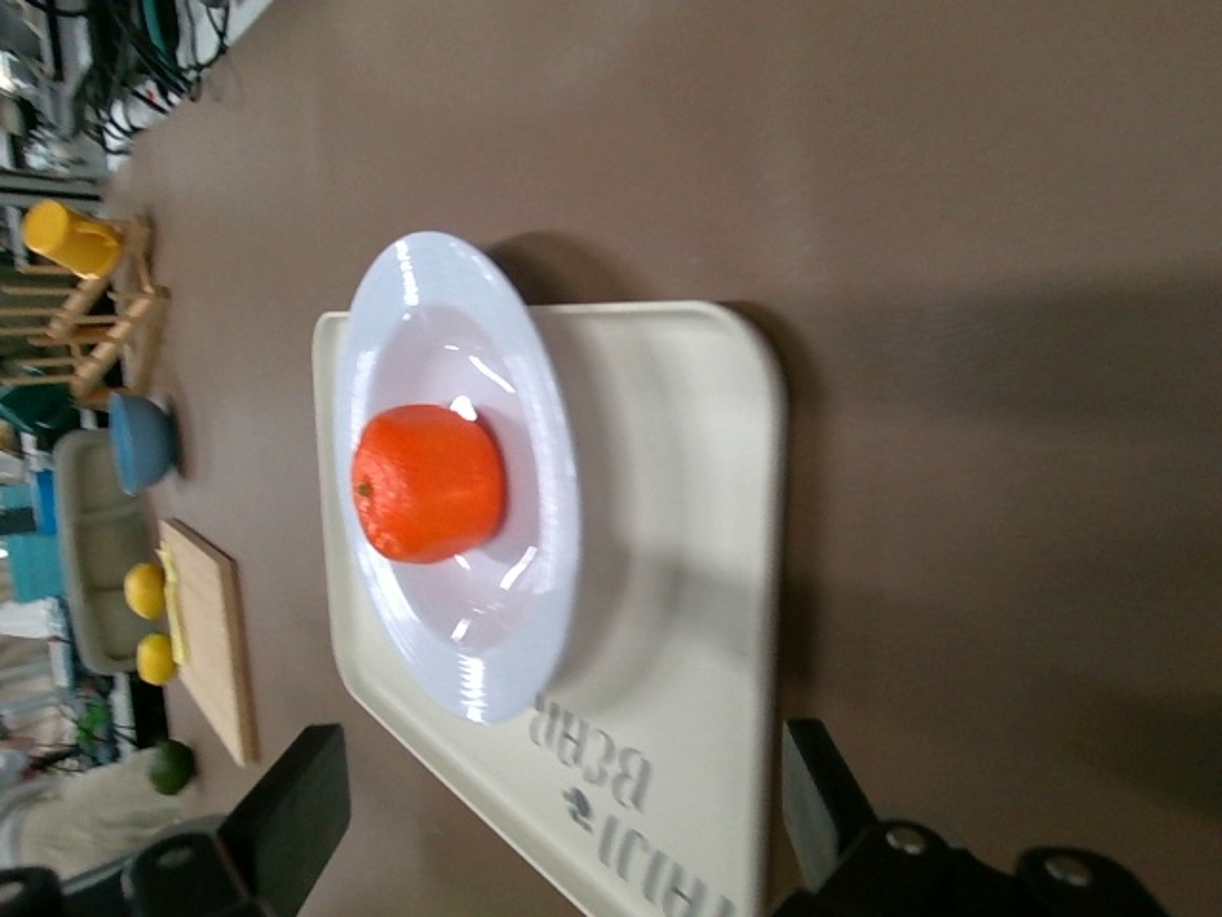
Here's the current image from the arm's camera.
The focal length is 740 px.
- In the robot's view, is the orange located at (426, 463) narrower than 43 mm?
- No
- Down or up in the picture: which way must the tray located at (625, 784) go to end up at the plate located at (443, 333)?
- Up
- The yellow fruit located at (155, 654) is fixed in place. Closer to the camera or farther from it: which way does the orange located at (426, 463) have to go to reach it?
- Farther
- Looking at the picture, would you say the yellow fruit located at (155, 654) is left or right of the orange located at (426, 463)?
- Left
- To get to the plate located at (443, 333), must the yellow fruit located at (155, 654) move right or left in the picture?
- Right
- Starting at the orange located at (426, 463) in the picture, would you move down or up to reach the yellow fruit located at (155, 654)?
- Down
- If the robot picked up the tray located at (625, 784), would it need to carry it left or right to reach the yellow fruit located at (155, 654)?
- Left
